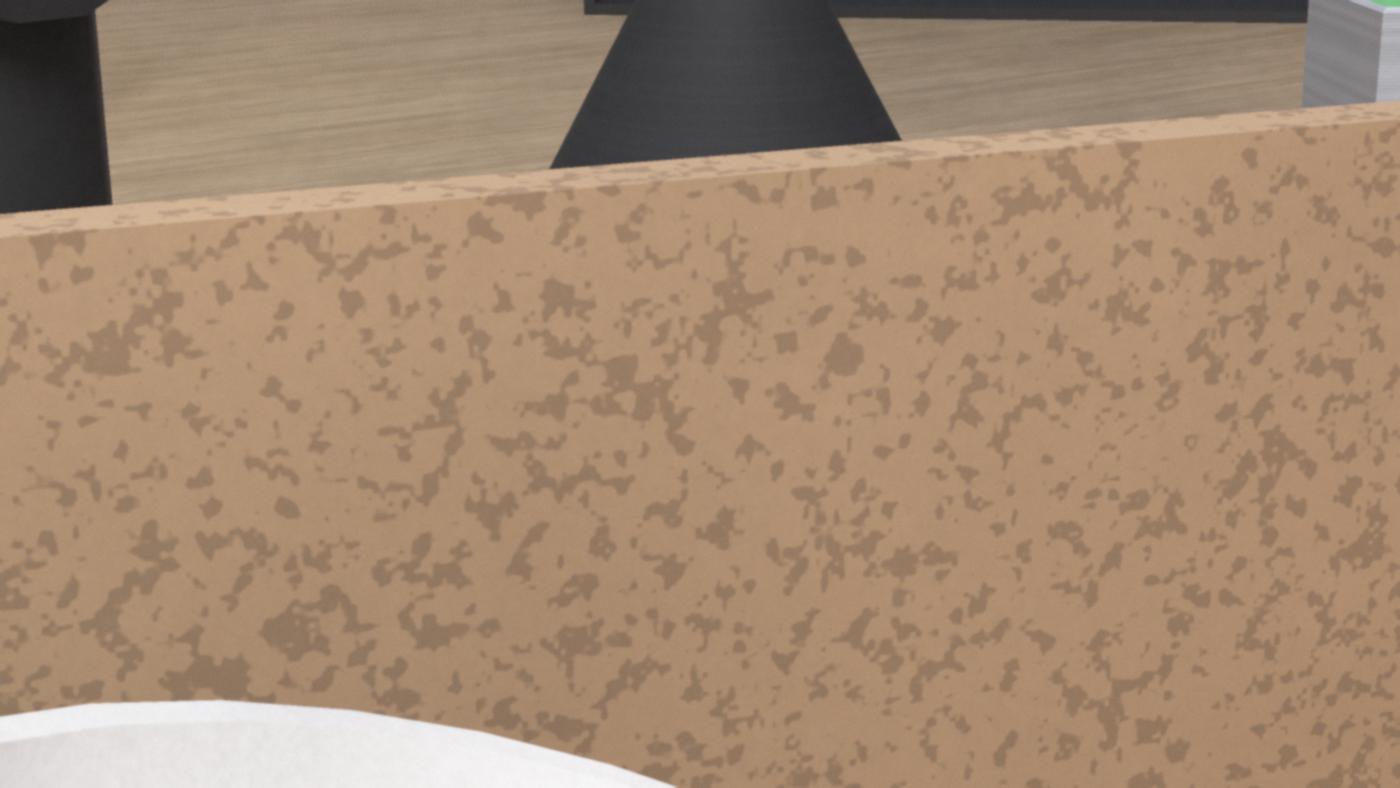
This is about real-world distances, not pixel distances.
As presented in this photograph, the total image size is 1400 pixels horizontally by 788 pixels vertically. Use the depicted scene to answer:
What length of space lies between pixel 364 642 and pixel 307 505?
1.7cm

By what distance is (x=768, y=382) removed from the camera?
0.24 m

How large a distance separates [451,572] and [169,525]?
3.0cm

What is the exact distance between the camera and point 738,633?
0.805 feet

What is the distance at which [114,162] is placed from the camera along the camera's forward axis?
1.14 meters

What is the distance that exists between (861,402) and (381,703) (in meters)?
0.06

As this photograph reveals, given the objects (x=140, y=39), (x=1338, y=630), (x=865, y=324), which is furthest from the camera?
(x=140, y=39)

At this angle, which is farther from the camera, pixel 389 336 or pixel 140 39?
pixel 140 39

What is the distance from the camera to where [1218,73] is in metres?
1.39

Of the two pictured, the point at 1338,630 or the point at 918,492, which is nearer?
the point at 918,492

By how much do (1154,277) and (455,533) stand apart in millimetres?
85

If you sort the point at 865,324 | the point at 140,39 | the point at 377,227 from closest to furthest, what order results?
the point at 377,227 < the point at 865,324 < the point at 140,39

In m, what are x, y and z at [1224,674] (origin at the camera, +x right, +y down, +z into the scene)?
(0.064, 0.034, 0.271)

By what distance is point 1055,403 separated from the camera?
25.2 centimetres

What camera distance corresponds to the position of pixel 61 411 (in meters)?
0.21

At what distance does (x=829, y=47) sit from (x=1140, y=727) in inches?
5.67

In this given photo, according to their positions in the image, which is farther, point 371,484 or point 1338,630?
point 1338,630

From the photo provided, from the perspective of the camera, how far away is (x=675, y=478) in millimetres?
237

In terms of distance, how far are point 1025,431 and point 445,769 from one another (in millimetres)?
93

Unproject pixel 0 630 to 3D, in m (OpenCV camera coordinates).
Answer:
(-0.068, 0.023, 0.216)

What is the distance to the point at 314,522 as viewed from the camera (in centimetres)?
22.4

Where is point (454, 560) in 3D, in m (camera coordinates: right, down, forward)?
(-0.026, 0.017, 0.231)

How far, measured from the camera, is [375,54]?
1505 mm
